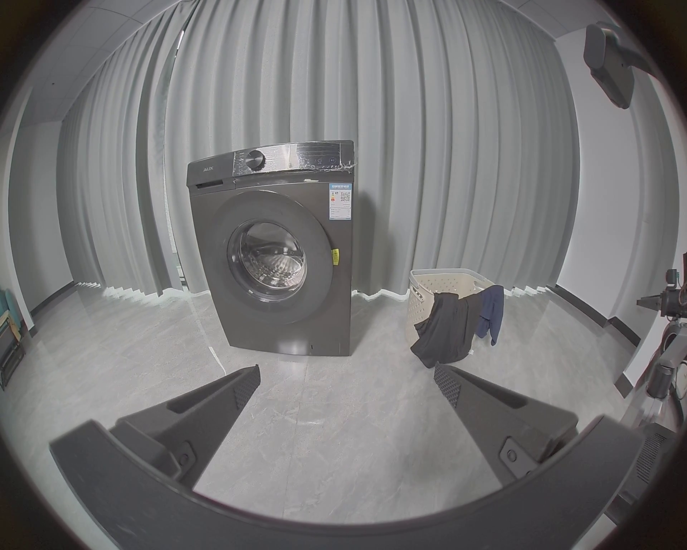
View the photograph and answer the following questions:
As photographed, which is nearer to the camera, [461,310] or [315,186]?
[315,186]

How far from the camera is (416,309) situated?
762 millimetres

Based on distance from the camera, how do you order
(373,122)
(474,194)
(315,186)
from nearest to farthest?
1. (315,186)
2. (373,122)
3. (474,194)

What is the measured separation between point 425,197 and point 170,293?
2.068 meters

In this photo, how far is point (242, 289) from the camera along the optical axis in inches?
25.10

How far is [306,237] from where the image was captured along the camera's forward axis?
54.6 centimetres

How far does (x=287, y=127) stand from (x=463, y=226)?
1.250m

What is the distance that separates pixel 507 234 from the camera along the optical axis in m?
1.071

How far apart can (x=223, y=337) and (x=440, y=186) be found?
59.51 inches

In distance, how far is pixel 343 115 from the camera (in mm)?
823

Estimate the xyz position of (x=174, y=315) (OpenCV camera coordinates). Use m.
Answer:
(-1.157, 0.285, 0.994)

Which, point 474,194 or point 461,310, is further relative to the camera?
point 474,194

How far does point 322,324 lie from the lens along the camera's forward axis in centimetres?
70.8

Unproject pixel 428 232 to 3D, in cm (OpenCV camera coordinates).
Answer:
(54.7, -26.5, 111.1)

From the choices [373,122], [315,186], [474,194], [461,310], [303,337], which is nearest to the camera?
[315,186]

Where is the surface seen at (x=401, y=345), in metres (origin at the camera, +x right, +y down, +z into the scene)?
(0.290, 0.350, 0.861)

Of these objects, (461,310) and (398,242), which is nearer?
(461,310)

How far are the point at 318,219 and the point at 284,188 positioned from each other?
5.58 inches

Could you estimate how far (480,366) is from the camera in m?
0.687

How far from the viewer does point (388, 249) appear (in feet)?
3.942

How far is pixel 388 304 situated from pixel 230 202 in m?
1.043

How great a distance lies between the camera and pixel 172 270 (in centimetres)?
113.7

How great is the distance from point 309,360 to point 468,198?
1.305 m
